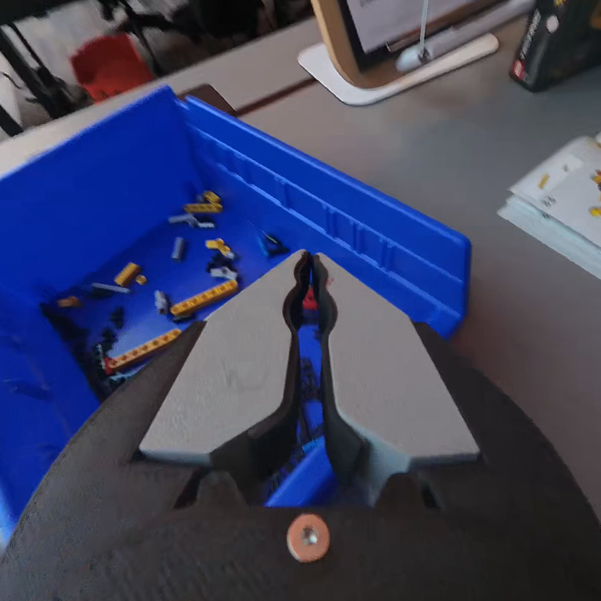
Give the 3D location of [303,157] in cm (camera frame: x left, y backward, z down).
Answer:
(-0.2, -21.9, -9.0)

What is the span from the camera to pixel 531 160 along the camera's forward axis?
327 millimetres

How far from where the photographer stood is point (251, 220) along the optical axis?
1.093 feet

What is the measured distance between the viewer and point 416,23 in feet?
1.047

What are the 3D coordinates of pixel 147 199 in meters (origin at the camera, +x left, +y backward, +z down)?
(0.139, -0.329, -0.093)

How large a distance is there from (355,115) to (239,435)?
422 millimetres

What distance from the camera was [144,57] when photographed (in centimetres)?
215.8

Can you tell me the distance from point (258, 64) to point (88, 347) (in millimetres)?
446

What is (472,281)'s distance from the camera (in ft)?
0.892

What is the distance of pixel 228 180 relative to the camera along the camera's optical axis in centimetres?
31.5

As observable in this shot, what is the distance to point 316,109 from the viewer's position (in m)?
0.424

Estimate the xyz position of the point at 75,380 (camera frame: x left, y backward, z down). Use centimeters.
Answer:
(15.8, -26.1, 5.6)

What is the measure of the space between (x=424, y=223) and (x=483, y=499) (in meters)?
0.146

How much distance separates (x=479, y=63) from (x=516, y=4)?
3.53 inches

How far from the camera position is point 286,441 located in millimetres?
76

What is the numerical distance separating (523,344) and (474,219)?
0.384ft

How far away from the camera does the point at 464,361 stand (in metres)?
0.082
